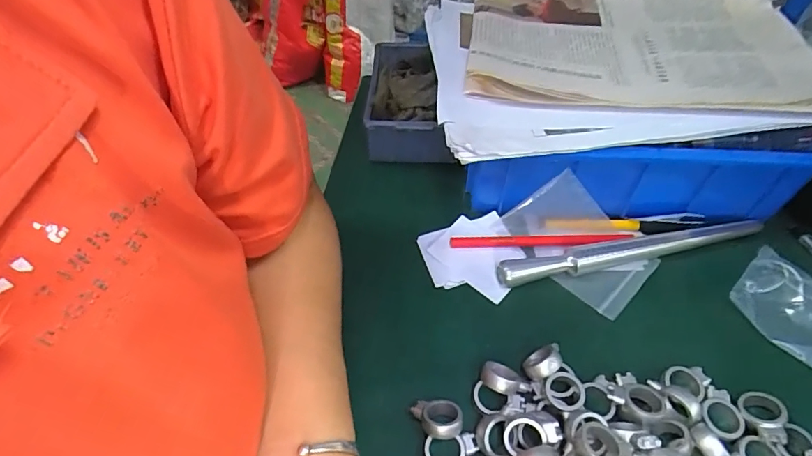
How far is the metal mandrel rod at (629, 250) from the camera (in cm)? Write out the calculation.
Endpoints: (496, 275), (763, 227)
Real size ≈ 22.5 cm
Size in the image = √((763 - 496)² + (275 - 227)²) = 271 px
Focal length ≈ 450 px
Distance from the camera = focal length · real size / size in the image = 450 · 22.5 / 271 = 37.4 cm
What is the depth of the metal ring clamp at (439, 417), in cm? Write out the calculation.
Endpoints: (411, 412), (462, 412)
Real size ≈ 3.3 cm
Size in the image = 462 - 411 = 51 px
Distance from the camera = focal length · real size / size in the image = 450 · 3.3 / 51 = 29.1 cm
